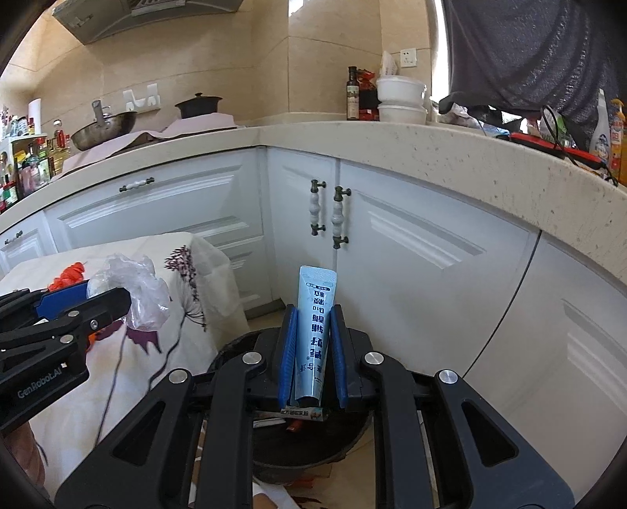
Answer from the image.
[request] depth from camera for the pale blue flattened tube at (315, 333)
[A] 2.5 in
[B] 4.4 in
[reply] B
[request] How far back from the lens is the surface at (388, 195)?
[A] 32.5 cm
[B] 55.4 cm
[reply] A
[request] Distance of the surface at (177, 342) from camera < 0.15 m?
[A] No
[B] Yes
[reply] A
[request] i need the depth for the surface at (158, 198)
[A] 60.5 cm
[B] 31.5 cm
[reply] A
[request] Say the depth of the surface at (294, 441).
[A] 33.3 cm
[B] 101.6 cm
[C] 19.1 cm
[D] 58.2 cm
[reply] A
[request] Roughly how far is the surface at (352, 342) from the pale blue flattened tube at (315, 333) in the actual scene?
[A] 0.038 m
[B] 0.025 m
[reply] B
